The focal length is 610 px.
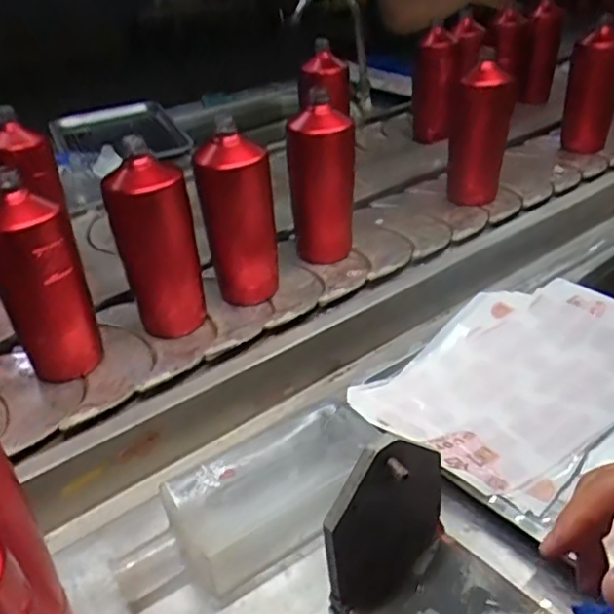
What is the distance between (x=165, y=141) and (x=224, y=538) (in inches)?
39.63

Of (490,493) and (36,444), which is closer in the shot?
(490,493)

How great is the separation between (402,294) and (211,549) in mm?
366

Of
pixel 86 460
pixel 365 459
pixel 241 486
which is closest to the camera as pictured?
pixel 365 459

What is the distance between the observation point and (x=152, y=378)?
599mm

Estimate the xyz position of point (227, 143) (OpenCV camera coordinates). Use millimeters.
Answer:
(-83, -170, 631)

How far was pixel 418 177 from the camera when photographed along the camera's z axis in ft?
2.95

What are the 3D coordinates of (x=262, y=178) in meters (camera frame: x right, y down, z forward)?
(-0.047, -0.136, 0.643)

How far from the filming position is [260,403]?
0.62 metres

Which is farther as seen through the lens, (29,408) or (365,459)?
(29,408)

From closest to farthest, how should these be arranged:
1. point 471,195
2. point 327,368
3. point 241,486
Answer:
point 241,486, point 327,368, point 471,195

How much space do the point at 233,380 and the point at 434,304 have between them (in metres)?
0.28

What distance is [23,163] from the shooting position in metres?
0.73

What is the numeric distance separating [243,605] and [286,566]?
0.04 m

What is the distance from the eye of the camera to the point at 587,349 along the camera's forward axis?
61.7 centimetres

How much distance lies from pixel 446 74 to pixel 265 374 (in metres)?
0.60

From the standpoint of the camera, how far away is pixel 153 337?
672 millimetres

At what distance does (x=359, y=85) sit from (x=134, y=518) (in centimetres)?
100.8

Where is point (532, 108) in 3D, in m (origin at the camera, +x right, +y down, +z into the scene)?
(0.416, -0.365, 1.119)

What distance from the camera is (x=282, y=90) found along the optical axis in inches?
53.32

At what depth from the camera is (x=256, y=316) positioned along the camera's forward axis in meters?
0.69

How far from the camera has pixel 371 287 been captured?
70.3cm

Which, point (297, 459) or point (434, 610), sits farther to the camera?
point (297, 459)
